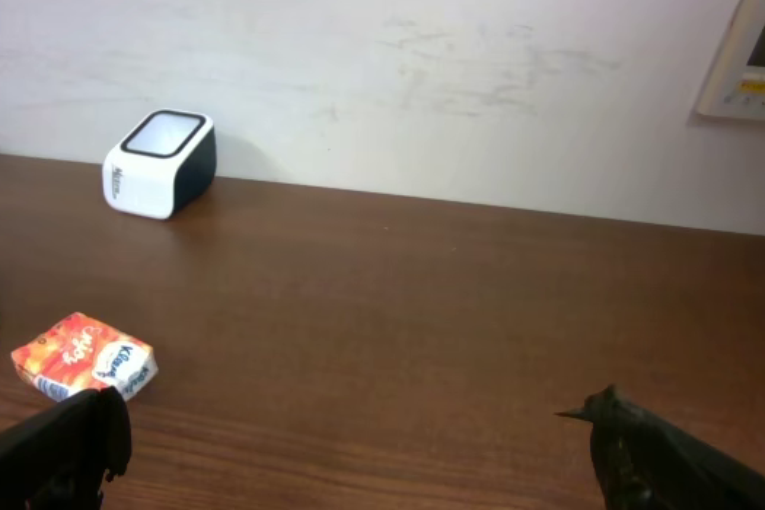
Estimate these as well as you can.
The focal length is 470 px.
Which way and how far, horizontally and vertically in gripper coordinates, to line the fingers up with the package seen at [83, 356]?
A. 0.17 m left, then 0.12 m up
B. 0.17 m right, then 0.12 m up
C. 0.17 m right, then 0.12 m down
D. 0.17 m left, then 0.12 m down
D. 0.17 m left, then 0.12 m down
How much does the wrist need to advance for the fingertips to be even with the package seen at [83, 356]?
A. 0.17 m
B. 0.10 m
A. 0.17 m
